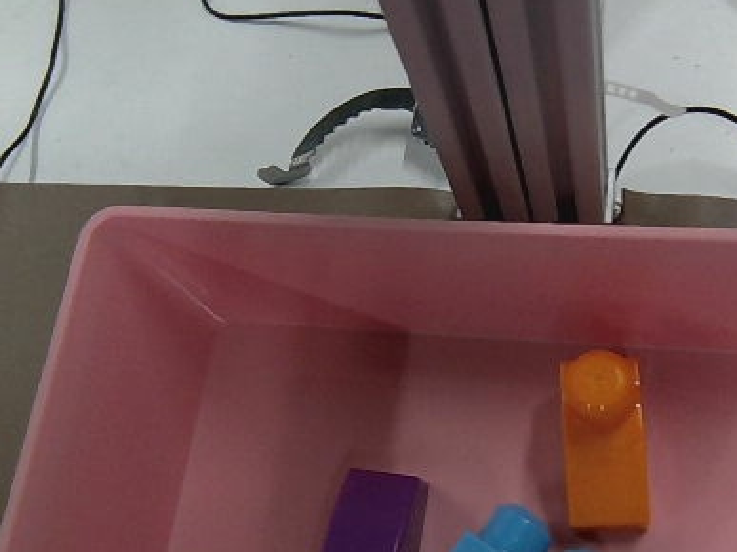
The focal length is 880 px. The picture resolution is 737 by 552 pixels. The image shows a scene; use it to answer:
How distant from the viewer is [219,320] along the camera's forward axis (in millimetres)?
427

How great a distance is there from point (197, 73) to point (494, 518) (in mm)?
421

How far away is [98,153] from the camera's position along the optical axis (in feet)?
2.103

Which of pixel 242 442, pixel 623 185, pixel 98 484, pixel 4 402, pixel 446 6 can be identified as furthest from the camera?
pixel 623 185

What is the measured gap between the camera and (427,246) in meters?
0.323

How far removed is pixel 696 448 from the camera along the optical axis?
1.144ft

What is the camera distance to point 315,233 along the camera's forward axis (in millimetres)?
330

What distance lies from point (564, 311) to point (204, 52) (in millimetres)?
394

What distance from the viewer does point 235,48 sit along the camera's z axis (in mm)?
644

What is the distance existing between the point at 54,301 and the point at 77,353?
0.457 ft

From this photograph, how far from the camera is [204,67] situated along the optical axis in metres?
0.645

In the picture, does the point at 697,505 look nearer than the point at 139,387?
Yes

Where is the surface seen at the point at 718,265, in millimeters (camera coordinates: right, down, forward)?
(121, -4, 296)

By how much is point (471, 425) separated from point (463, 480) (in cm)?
2.4

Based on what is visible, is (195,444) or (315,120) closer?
(195,444)

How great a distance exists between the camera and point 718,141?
51.3 centimetres

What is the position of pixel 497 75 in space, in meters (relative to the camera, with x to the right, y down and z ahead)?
(0.042, -0.064, 0.286)

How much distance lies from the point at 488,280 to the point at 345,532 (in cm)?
11.3

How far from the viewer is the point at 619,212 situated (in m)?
0.388

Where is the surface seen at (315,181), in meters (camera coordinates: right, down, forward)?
(-0.034, -0.060, 0.580)

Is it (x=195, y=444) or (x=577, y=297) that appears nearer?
(x=577, y=297)

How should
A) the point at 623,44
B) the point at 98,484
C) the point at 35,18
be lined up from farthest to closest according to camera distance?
the point at 35,18 > the point at 623,44 > the point at 98,484

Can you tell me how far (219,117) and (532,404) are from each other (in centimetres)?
34.4
